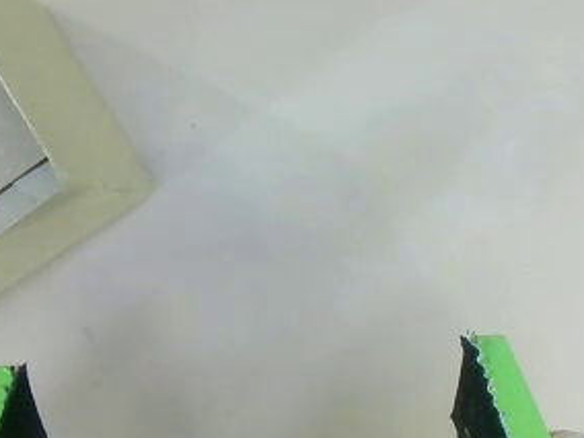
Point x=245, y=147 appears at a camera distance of 9.6 inches.
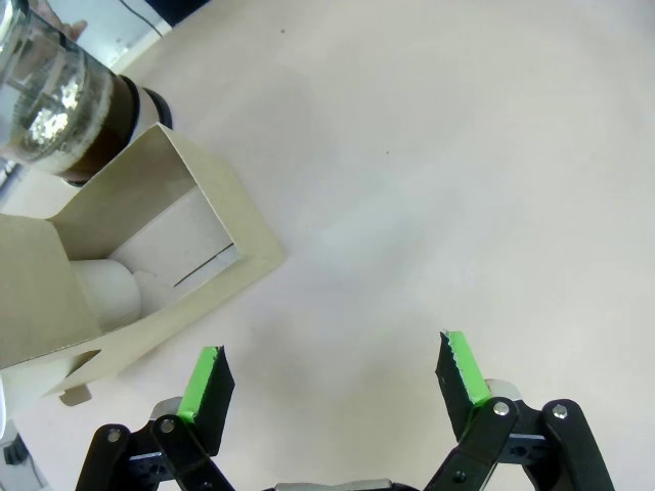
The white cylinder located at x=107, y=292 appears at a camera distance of 8.7 inches.
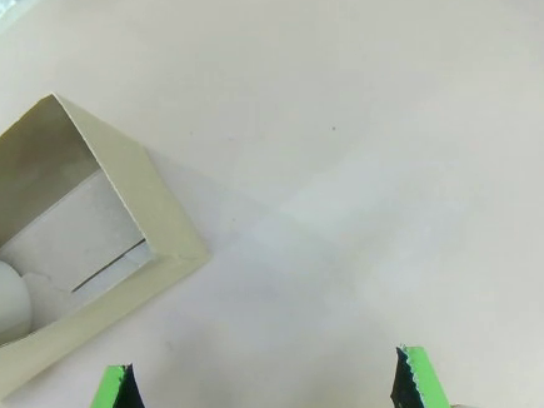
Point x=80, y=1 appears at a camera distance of 11.3 inches.
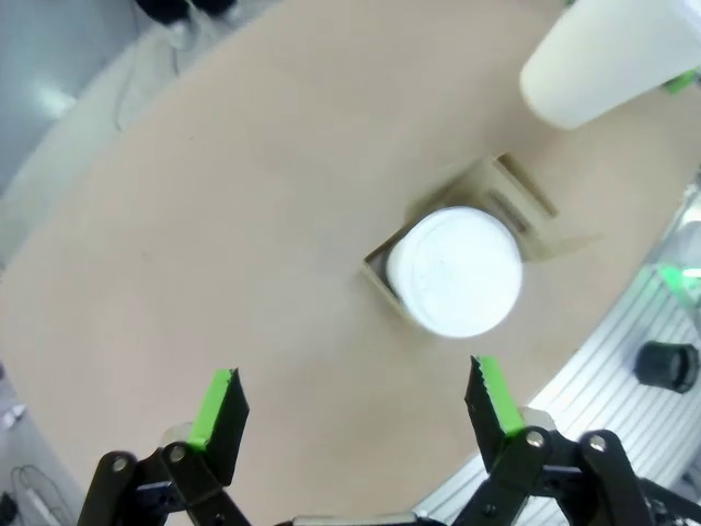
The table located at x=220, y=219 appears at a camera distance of 17.5 inches.
